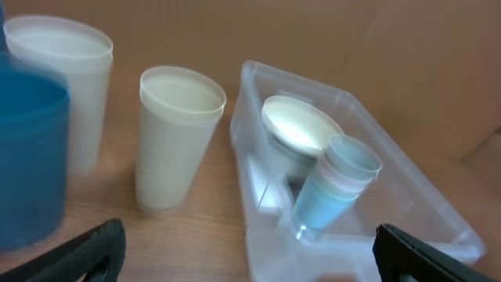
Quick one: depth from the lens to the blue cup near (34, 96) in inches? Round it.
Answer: approx. 9 inches
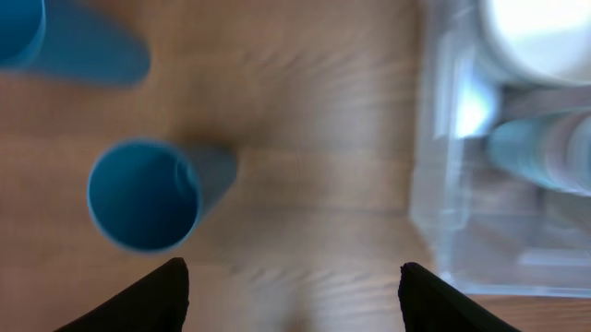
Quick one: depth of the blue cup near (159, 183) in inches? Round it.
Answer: approx. 14 inches
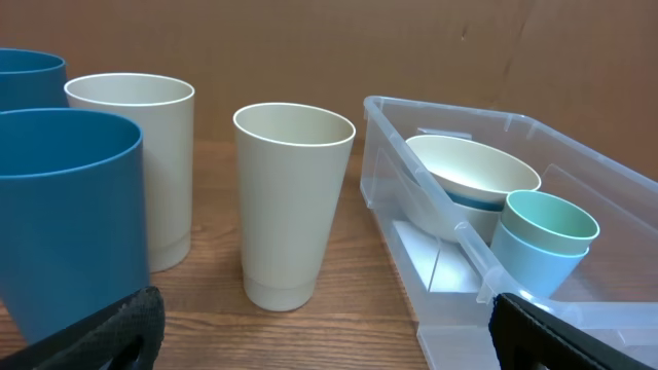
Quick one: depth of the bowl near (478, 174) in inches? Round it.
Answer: approx. 19 inches
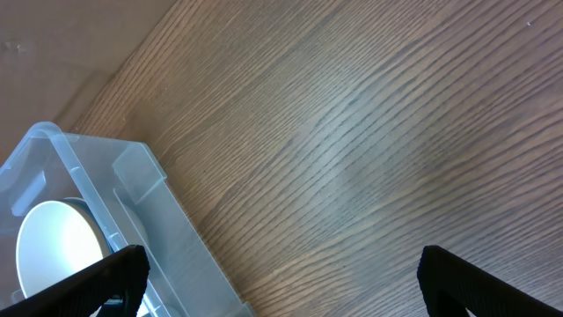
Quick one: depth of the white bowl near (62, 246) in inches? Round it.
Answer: approx. 15 inches
